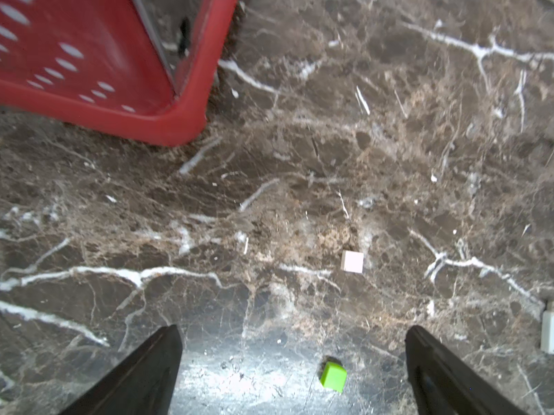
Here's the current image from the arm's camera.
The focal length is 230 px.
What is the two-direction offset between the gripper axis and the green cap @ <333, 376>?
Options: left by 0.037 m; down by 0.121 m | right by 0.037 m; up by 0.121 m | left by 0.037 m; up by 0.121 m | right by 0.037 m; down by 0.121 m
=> right by 0.037 m; down by 0.121 m
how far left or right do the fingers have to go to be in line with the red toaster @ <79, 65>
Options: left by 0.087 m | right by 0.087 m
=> left by 0.087 m
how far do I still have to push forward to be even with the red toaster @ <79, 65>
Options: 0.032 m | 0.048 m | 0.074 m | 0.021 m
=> 0.048 m
